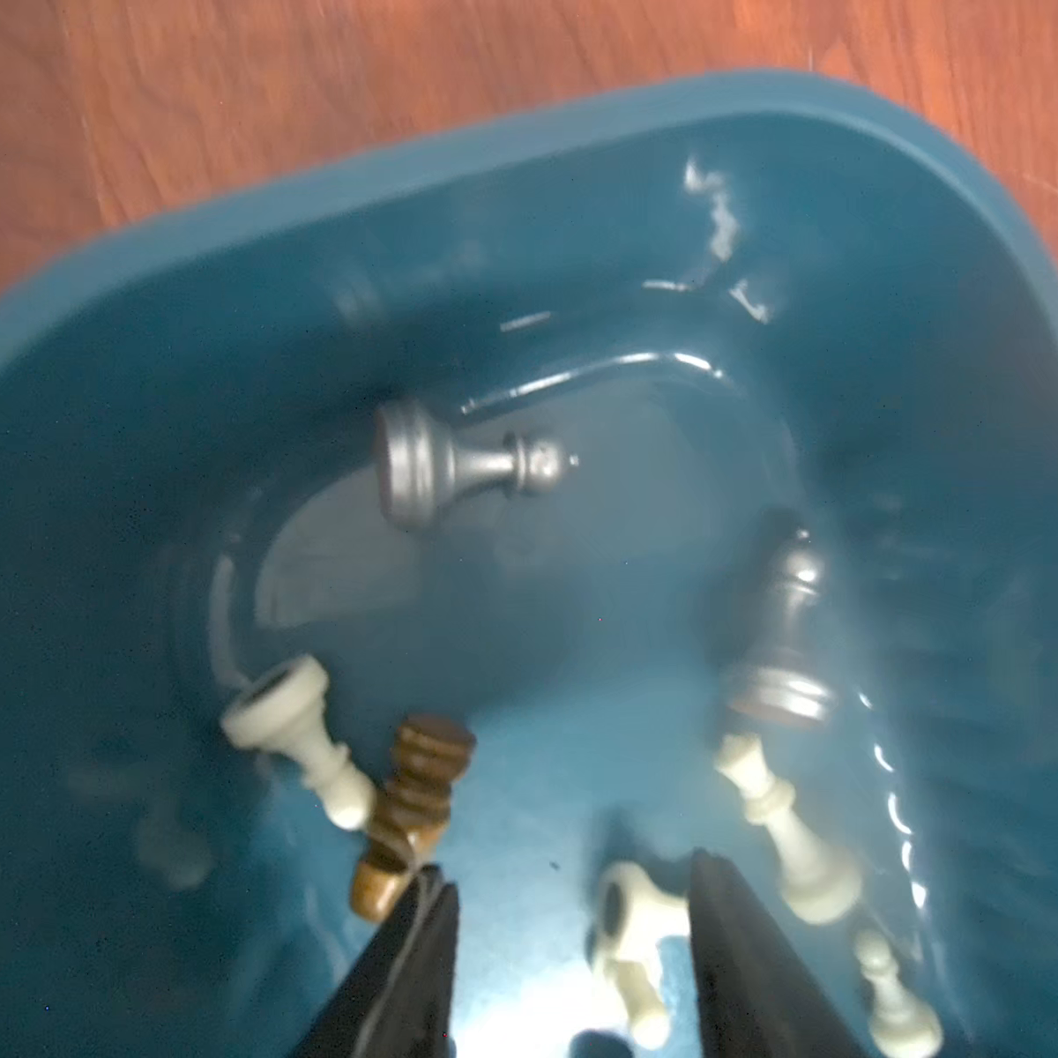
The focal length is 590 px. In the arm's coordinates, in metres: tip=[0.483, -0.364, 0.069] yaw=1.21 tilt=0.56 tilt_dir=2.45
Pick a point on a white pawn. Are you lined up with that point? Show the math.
White pawn: pixel (817, 868)
Where the gripper would land: (546, 776)
Offset right in the picture ≈ 0.066 m
Offset up in the picture ≈ -0.024 m
Picture right, in the arm's axes = (cos(yaw), sin(yaw)) = (cos(1.21), sin(1.21)) = (0.353, 0.936)
Picture up, in the arm's axes = (-sin(yaw), cos(yaw)) = (-0.936, 0.353)
Move = offset right * picture right + offset up * picture up = 0.066 * (0.353, 0.936) + (-0.024) * (-0.936, 0.353) = (0.046, 0.053) m
New position = tip + move = (0.483, -0.364) + (0.046, 0.053) = (0.529, -0.311) m
Distance to move = sqrt(0.046^2 + 0.053^2) = 0.070 m
Lined up (within 0.02 m)? 0.070 >= 0.02, so no
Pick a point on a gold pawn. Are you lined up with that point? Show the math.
Gold pawn: pixel (435, 743)
Where the gripper would land: (546, 776)
Offset right in the picture ≈ -0.024 m
Offset up in the picture ≈ 0.010 m
Picture right, in the arm's axes = (cos(yaw), sin(yaw)) = (cos(1.21), sin(1.21)) = (0.353, 0.936)
Picture up, in the arm's axes = (-sin(yaw), cos(yaw)) = (-0.936, 0.353)
Move = offset right * picture right + offset up * picture up = -0.024 * (0.353, 0.936) + 0.010 * (-0.936, 0.353) = (-0.018, -0.019) m
New position = tip + move = (0.483, -0.364) + (-0.018, -0.019) = (0.465, -0.383) m
Distance to move = sqrt((-0.018)^2 + (-0.019)^2) = 0.026 m
Lined up (within 0.02 m)? 0.026 >= 0.02, so no
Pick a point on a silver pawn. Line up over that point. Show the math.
Silver pawn: pixel (429, 468)
Where the gripper would land: (546, 776)
Offset right in the picture ≈ -0.025 m
Offset up in the picture ≈ 0.064 m
Picture right, in the arm's axes = (cos(yaw), sin(yaw)) = (cos(1.21), sin(1.21)) = (0.353, 0.936)
Picture up, in the arm's axes = (-sin(yaw), cos(yaw)) = (-0.936, 0.353)
Move = offset right * picture right + offset up * picture up = -0.025 * (0.353, 0.936) + 0.064 * (-0.936, 0.353) = (-0.069, -0.001) m
New position = tip + move = (0.483, -0.364) + (-0.069, -0.001) = (0.414, -0.365) m
Distance to move = sqrt((-0.069)^2 + (-0.001)^2) = 0.069 m
Lined up already (within 0.02 m)? 0.069 >= 0.02, so no
